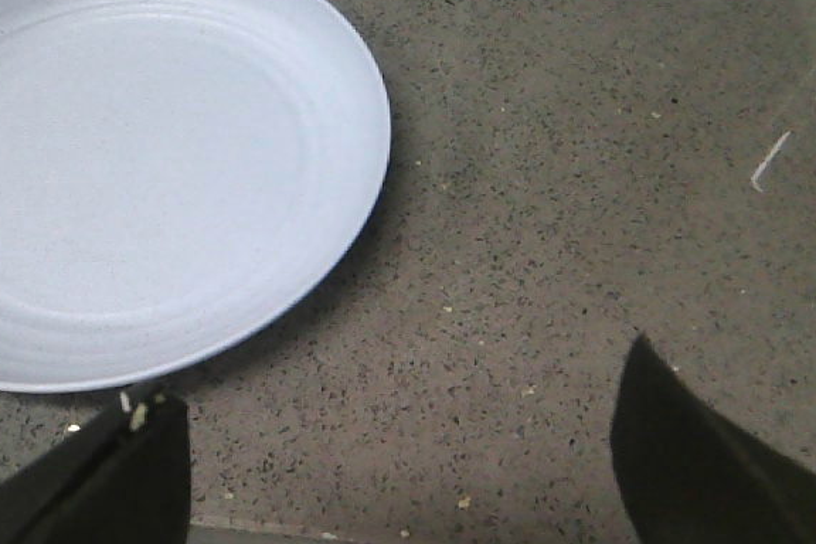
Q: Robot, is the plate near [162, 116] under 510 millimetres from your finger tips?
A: Yes.
